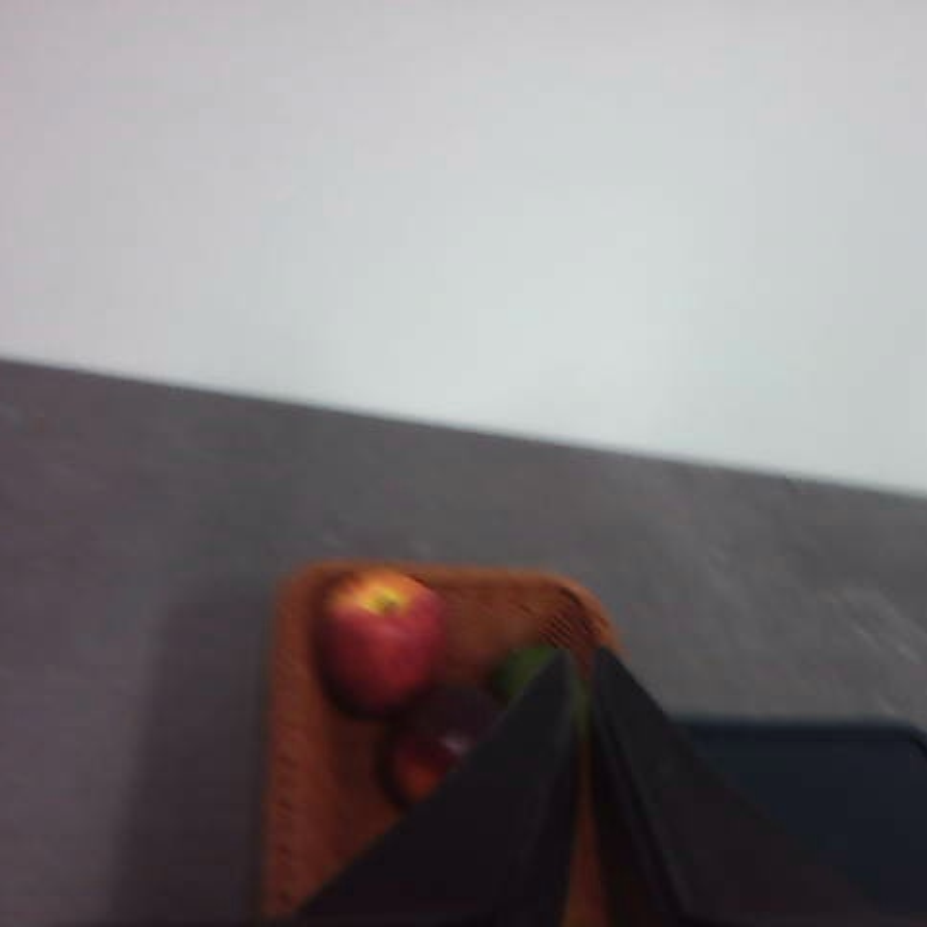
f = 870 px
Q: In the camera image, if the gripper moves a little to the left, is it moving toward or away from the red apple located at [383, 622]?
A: Toward
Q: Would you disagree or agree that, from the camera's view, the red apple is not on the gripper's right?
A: Agree
